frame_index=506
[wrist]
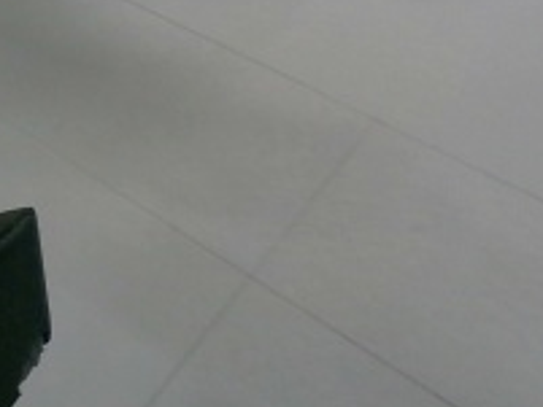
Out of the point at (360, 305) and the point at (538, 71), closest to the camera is the point at (360, 305).
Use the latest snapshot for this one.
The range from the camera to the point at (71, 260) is 22.4 centimetres.
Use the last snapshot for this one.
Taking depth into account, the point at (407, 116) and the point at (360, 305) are 9.2 centimetres apart.
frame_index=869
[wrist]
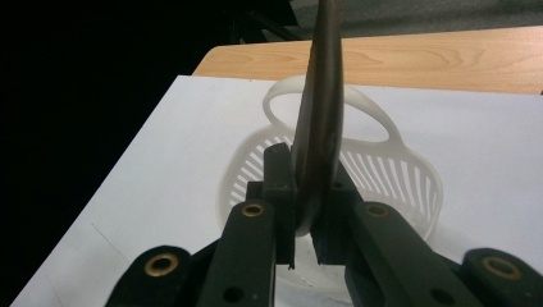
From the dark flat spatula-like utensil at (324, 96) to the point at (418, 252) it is 4.1 centimetres.
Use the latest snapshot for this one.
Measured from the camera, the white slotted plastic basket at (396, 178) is 18.5 centimetres away.
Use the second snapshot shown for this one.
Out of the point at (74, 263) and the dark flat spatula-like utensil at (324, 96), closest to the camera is the dark flat spatula-like utensil at (324, 96).
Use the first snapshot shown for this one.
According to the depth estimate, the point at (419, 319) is 20.7 centimetres from the camera.
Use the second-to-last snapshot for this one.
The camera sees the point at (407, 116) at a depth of 25.7 centimetres.
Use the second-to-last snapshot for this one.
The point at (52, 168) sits 24.8 centimetres from the camera.
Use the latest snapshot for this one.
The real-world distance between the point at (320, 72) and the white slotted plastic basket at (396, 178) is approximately 14.1 centimetres.
